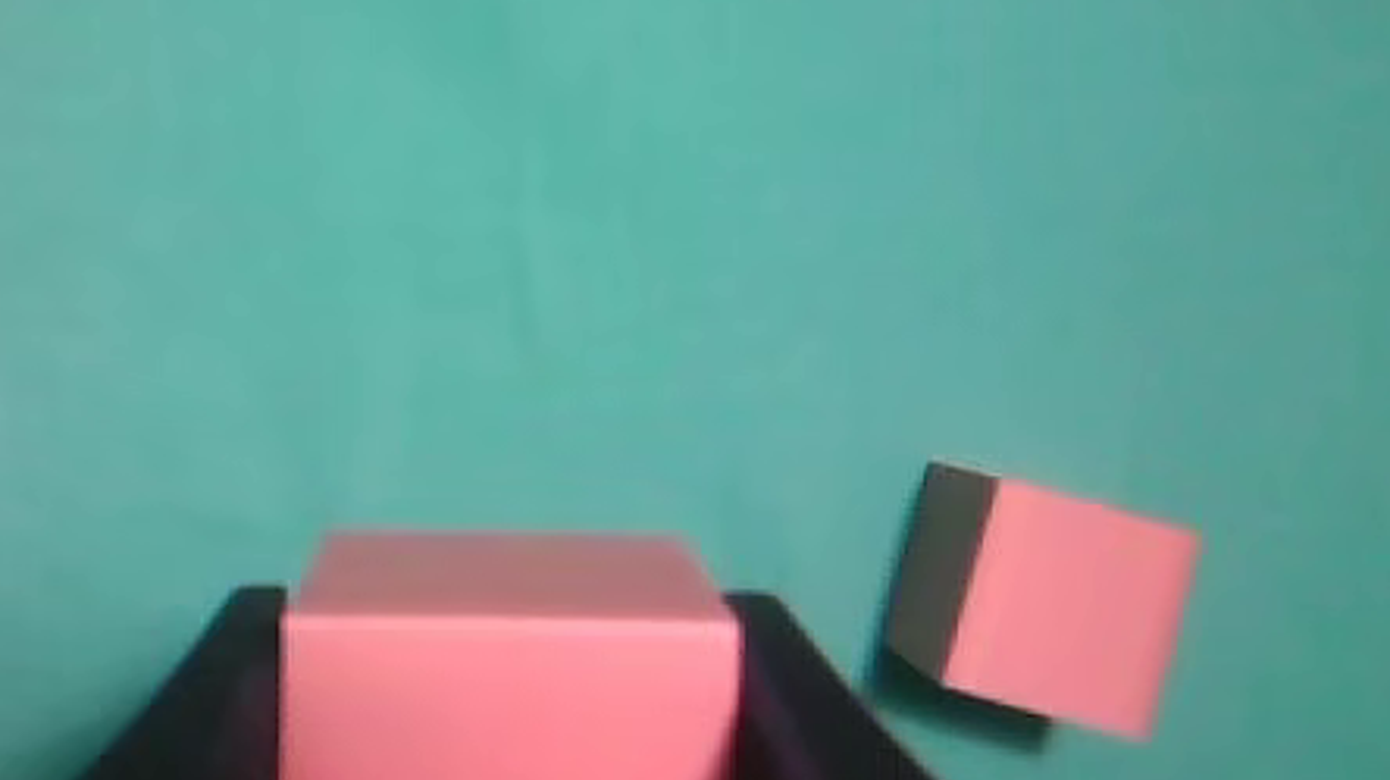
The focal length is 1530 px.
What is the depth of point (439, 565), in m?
0.119
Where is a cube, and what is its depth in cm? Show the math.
Position in the image: (1040, 599)
Edge pixels: (1011, 702), (1069, 497)
Span in pixels = √((1069 - 1011)² + (702 - 497)²) = 213 px
True span ≈ 3.1 cm
Depth = focal length × true span / span in pixels = 1530 × 3.1 / 213 = 22.3 cm
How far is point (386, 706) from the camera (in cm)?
10.3
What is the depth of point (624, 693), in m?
0.103
